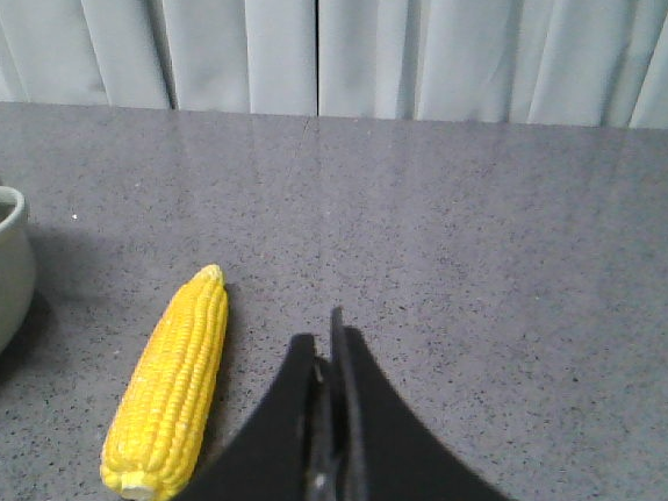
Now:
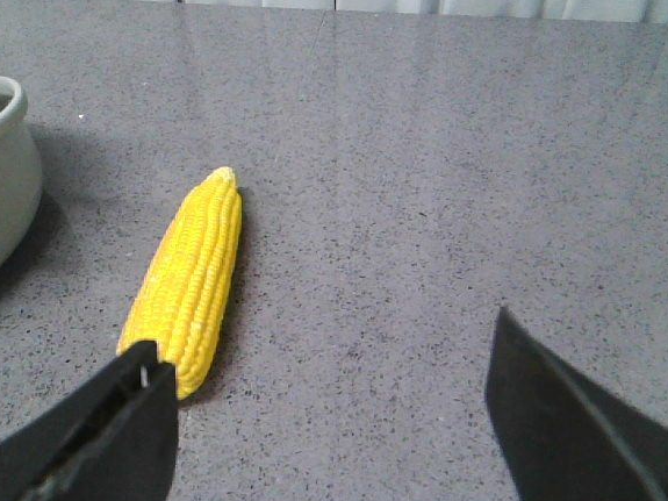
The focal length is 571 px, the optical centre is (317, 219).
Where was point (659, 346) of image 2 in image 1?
[634, 439]
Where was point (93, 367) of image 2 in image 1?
[77, 470]
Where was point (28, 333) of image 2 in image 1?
[13, 435]
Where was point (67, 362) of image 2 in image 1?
[51, 464]
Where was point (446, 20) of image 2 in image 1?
[420, 125]
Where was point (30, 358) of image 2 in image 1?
[14, 461]
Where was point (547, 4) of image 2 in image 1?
[513, 109]
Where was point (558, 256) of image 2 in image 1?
[533, 349]
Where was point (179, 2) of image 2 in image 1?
[172, 109]
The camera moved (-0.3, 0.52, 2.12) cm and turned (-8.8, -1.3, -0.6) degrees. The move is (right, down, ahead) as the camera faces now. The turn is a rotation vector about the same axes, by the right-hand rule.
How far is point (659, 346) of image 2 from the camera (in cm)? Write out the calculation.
In image 1: (634, 439)
Lens distortion: small
Without the rotation = (634, 439) rotated by (8.8, 1.3, 0.6) degrees = (634, 348)
Disparity in x = 634 - 659 = -25 px
Pixels from centre = 634 - 317 = 317 px
Depth = (focal length * move right - pixels from centre * move ahead) / disparity = (571 * (-0.3) - 317 * 2.12) / (-25) = (-171.3 - 672.04) / (-25) = -843.34 / (-25) = 33.7 cm
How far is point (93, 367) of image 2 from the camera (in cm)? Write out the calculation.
In image 1: (77, 470)
Lens distortion: small
Without the rotation = (77, 470) rotated by (8.8, 1.3, 0.6) degrees = (102, 367)
Disparity in x = 102 - 93 = 9 px, too small to triangulate
Depth by eye ≈ 33.4 cm
